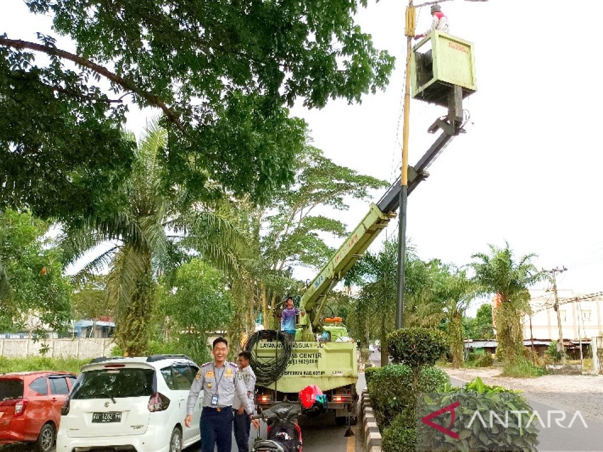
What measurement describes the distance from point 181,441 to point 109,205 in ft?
12.7

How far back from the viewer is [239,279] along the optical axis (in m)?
23.3

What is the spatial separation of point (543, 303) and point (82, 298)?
4982cm

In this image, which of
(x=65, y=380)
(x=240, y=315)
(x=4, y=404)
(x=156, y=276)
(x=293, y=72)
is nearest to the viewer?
(x=293, y=72)

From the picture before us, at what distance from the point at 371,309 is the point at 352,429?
11158mm

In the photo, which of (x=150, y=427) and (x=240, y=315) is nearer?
(x=150, y=427)

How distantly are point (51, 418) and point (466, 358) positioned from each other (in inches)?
1546

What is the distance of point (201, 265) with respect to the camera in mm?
19281

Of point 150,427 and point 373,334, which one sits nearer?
point 150,427

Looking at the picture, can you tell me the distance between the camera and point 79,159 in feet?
26.6

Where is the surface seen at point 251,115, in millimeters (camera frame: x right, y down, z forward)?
(-738, -1625, 8142)

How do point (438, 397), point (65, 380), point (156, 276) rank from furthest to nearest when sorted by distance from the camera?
point (156, 276), point (65, 380), point (438, 397)

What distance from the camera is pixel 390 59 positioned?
7519 mm

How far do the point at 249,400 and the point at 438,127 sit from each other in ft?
19.0

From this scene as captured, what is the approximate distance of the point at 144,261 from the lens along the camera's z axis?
52.1 ft

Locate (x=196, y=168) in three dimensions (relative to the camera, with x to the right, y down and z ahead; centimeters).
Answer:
(-171, -94, 911)

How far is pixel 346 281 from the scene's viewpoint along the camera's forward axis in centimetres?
1997

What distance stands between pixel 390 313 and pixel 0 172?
1690cm

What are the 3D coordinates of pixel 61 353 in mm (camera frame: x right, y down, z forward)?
(-11771, 6264, 27411)

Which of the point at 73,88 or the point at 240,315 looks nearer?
the point at 73,88

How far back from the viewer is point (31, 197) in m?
8.21

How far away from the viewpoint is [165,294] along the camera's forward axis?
2042 cm

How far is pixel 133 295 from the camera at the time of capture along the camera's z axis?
15618mm
